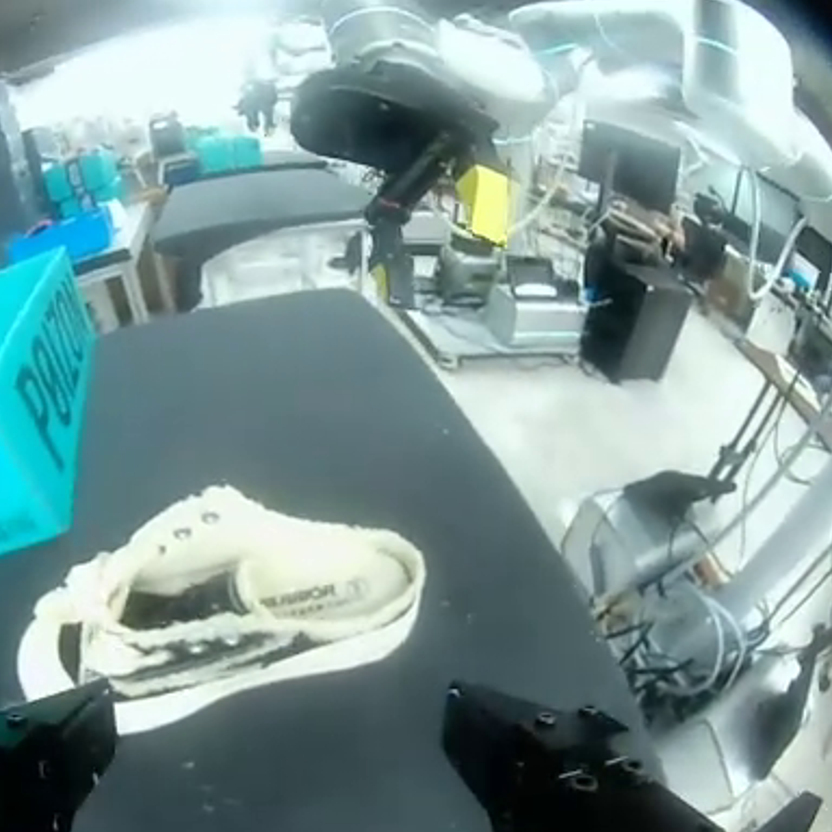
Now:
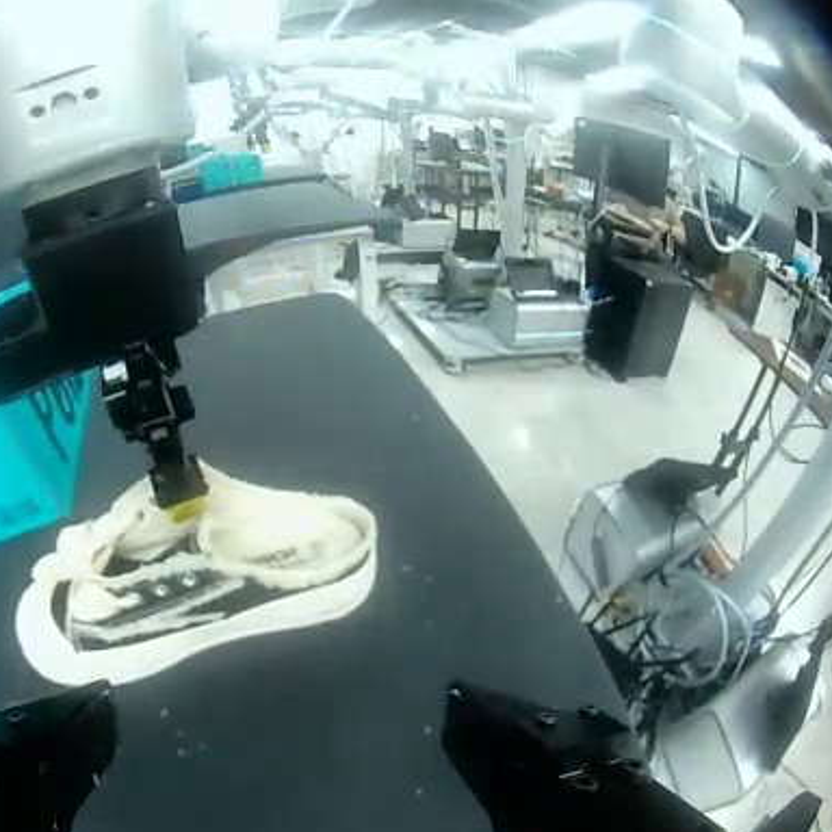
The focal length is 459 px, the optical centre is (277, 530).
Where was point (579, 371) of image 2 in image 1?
[574, 372]
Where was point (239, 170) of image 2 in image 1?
[237, 153]
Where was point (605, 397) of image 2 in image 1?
[600, 399]
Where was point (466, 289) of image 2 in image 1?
[464, 284]
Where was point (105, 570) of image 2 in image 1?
[123, 615]
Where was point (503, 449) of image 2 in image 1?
[499, 449]
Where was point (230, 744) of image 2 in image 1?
[264, 797]
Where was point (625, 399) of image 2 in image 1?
[619, 402]
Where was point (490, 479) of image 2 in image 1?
[523, 505]
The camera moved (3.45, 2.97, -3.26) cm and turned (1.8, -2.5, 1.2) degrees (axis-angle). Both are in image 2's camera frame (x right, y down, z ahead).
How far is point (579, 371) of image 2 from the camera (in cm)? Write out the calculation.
In image 1: (574, 372)
Lens distortion: too large to triangulate
Estimated depth ≈ 167.0 cm
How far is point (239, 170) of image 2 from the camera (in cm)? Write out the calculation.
In image 1: (237, 153)
Lens distortion: too large to triangulate
Estimated depth ≈ 204.7 cm
